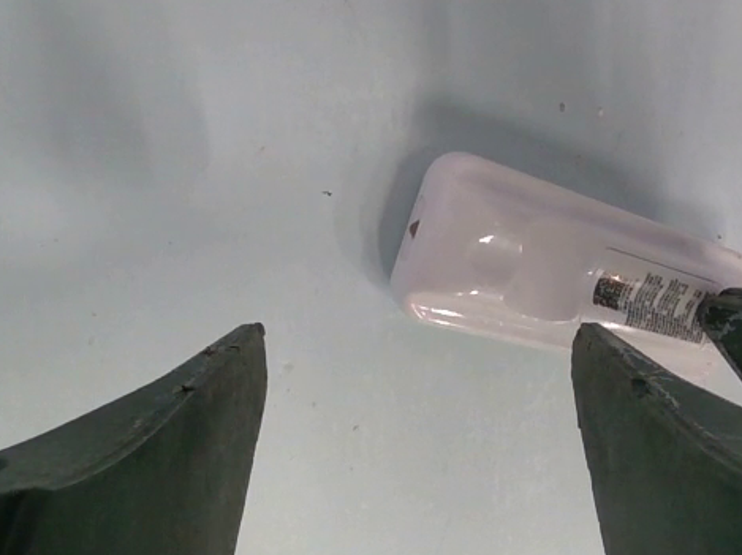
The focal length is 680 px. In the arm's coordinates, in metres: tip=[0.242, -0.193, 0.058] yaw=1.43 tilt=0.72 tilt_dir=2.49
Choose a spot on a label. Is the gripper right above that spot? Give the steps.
Label: at (651, 294)
Spot straight below the gripper: (347, 280)
Gap right in the image ≈ 0.091 m
Gap up in the image ≈ -0.010 m
Image right, in the arm's axes = (cos(yaw), sin(yaw)) = (cos(1.43), sin(1.43)) = (0.140, 0.990)
Image up, in the arm's axes = (-sin(yaw), cos(yaw)) = (-0.990, 0.140)
Move = gap right · image right + gap up · image up = 0.091 · (0.140, 0.990) + (-0.010) · (-0.990, 0.140) = (0.023, 0.089) m
New position = tip + move = (0.242, -0.193) + (0.023, 0.089) = (0.265, -0.104) m
Distance to move = √(0.023² + 0.089²) = 0.092 m
Lined up (within 0.02 m)? 0.092 ≥ 0.02, so no
